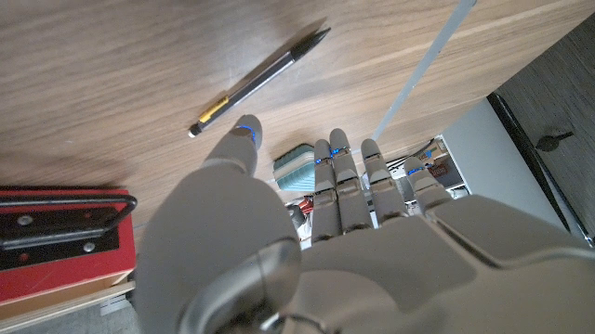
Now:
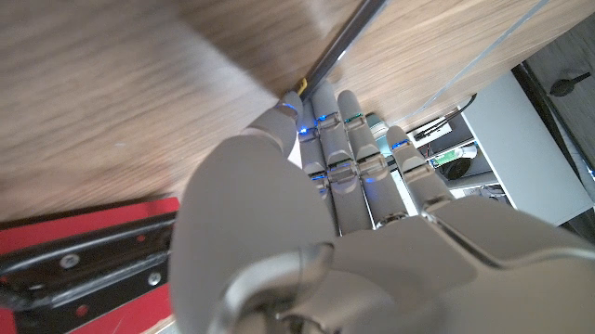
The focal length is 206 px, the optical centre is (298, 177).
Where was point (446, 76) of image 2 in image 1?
[369, 121]
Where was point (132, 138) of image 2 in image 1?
[77, 138]
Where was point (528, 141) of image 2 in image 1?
[516, 191]
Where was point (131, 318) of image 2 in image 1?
[61, 272]
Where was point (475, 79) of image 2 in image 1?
[414, 126]
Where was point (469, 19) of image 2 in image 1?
[342, 83]
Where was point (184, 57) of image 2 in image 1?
[102, 94]
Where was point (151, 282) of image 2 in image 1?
[85, 249]
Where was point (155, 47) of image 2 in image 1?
[80, 89]
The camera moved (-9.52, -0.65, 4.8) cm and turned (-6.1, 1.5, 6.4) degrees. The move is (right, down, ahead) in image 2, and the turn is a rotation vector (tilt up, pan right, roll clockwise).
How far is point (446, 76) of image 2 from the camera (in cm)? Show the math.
In image 1: (369, 121)
Lens distortion: small, but non-square pixels can throw off triangulation
Depth by eye ≈ 25.6 cm
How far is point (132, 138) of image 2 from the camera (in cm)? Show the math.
In image 1: (77, 138)
Lens distortion: small
With the camera's turn undone = (77, 138) rotated by (6.1, -1.5, -6.4) degrees = (56, 140)
Parallax in x = 56 - 132 = -76 px
Pixels from centre = 56 - 298 = -242 px
Depth = (focal length * move right - pixels from centre * move ahead) / parallax = (206 * (-9.52) - (-242) * 4.8) / (-76) = (-1961.12 - (-1161.6)) / (-76) = -799.52 / (-76) = 10.5 cm
